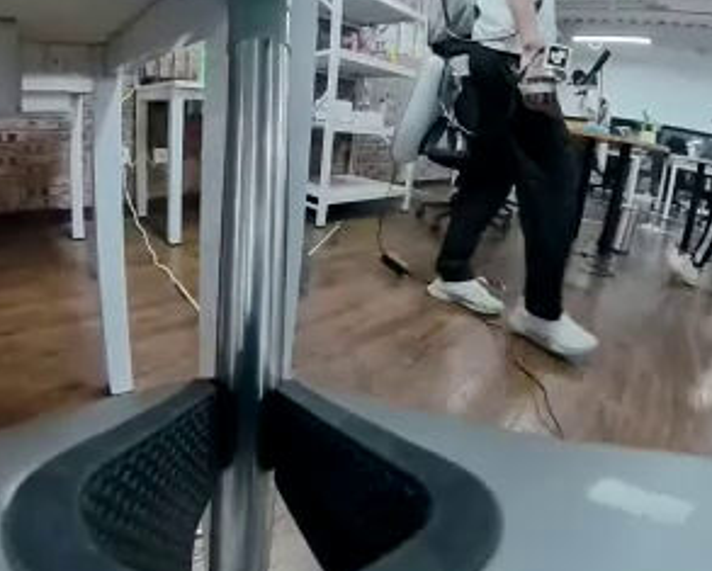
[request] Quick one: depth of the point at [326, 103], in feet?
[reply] 6.3 feet.
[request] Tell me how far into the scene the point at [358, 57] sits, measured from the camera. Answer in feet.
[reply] 6.3 feet.
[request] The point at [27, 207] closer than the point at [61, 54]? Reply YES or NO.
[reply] NO.
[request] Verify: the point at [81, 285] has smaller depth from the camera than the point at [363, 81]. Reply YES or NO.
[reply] YES.
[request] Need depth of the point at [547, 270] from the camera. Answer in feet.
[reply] 3.9 feet.
